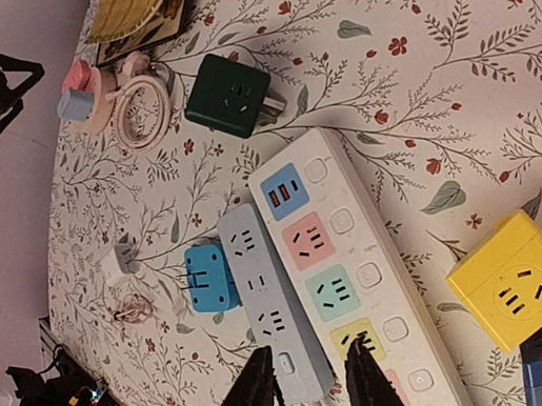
If the camera were pointing due north, would the plug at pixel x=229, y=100 be west or east of the white power strip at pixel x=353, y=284?
A) west
B) east
-> A) west
Sweeping your gaze up the frame from its lower edge, which would you notice first, the white power strip or the plug?
A) the plug
B) the white power strip
-> B) the white power strip
Measuring x from the photo's centre, increasing to the right, is the white power strip's horizontal error negative or positive?
A) negative
B) positive
-> B) positive
With one ping from a sonar on the camera, would it pick up the echo off the white power strip before the one off the yellow cube at pixel x=515, y=282?
A) yes
B) no
-> B) no
Which direction, right or left, must x grow across the image so that the yellow cube at pixel x=515, y=282 gets a larger x than the plug?
A) right
B) left
-> A) right
Moving the plug and the yellow cube at pixel x=515, y=282 only sideways so that one eclipses the other as seen from the camera, which gets eclipsed, the yellow cube at pixel x=515, y=282 or the plug?
A) the yellow cube
B) the plug
-> B) the plug
